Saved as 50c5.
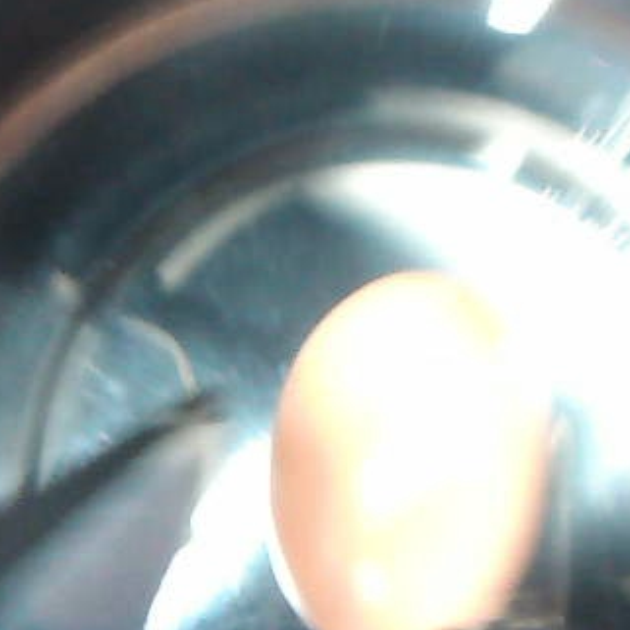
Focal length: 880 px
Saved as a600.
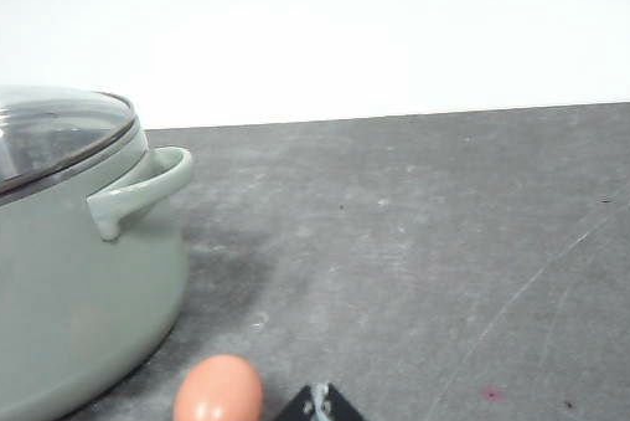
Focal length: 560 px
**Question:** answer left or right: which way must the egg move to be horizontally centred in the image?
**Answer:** right

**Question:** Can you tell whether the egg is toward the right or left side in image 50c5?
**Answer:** right

